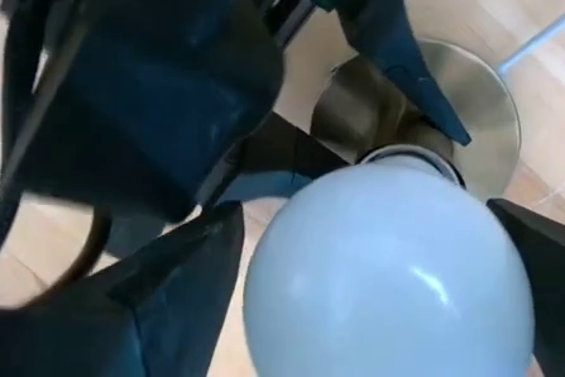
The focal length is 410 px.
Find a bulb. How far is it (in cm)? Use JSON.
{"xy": [388, 287], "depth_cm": 7.8}
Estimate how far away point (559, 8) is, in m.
0.19
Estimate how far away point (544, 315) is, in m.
0.08
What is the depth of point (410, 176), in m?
0.09
